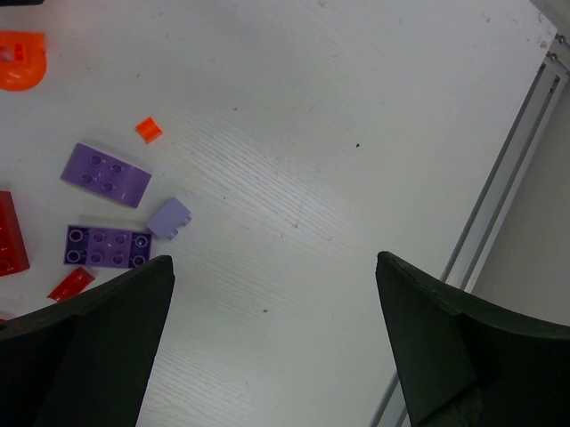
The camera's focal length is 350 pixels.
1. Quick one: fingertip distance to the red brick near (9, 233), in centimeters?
About 23 cm.
